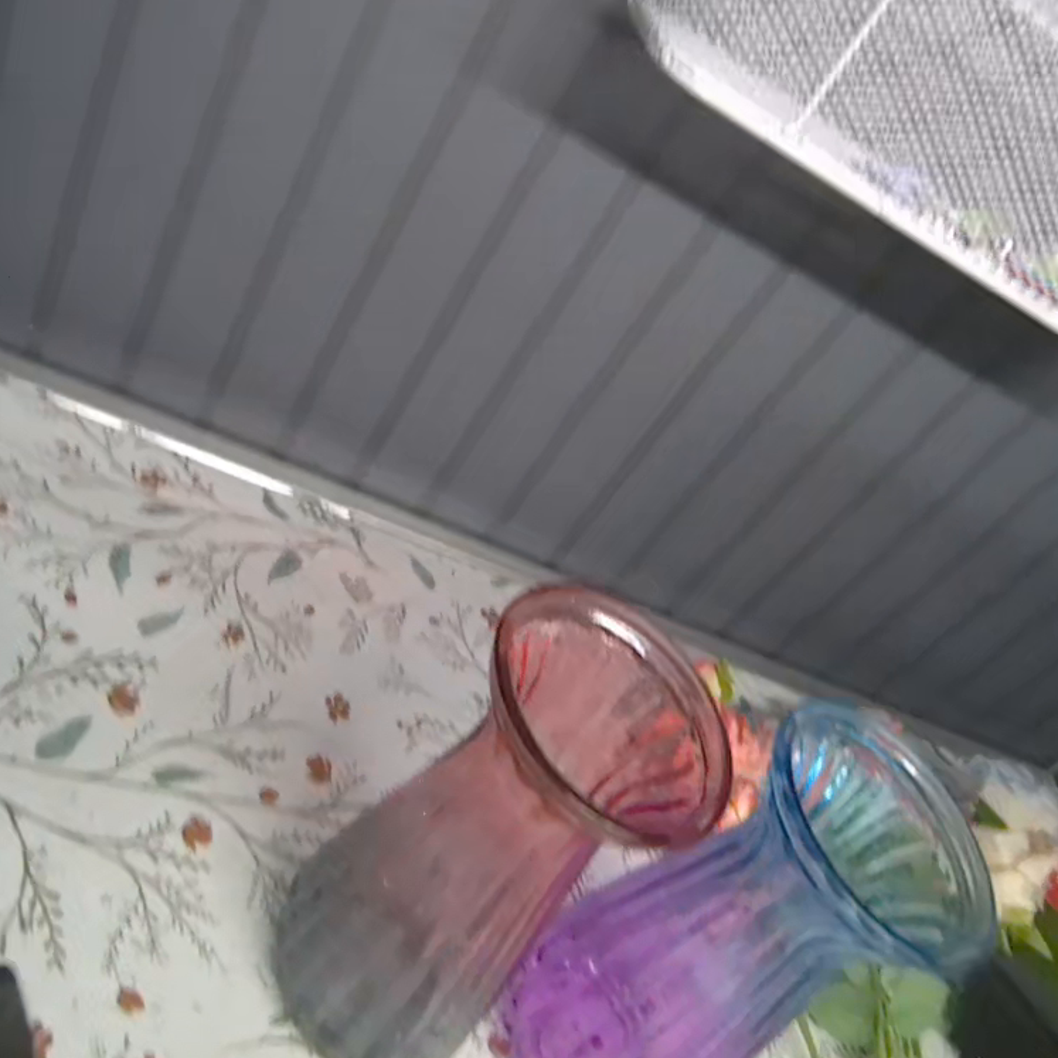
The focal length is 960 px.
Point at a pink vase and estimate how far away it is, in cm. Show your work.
Pixel: (421, 904)
Edge pixels: (298, 1029), (676, 650)
Apparent span = sqrt((676 - 298)^2 + (1029 - 650)^2) = 535 px
Real span ≈ 22.0 cm
Distance = focal length * real span / apparent span = 960 * 22.0 / 535 = 39.5 cm
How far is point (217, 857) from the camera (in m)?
0.45
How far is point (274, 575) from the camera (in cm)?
58.2
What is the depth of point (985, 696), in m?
0.87
